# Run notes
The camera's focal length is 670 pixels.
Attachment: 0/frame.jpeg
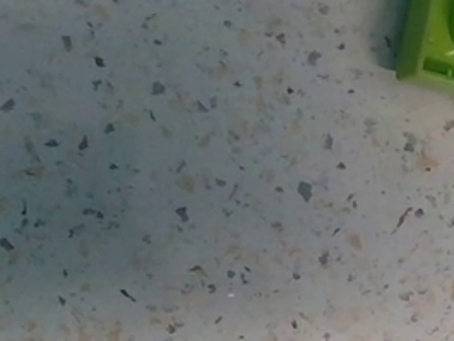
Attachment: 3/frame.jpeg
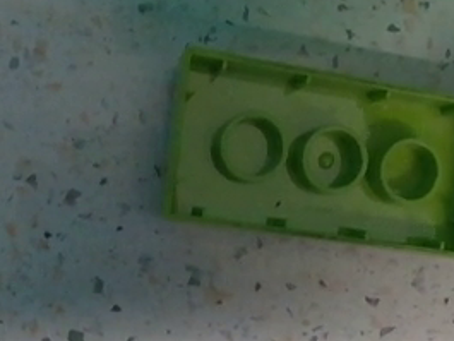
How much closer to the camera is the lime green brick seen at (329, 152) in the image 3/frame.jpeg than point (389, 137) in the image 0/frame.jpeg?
2 centimeters
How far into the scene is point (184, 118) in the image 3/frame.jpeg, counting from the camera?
13 centimeters
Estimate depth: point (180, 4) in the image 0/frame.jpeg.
14 centimeters
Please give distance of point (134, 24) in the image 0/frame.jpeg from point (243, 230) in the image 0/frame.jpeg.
5 centimeters
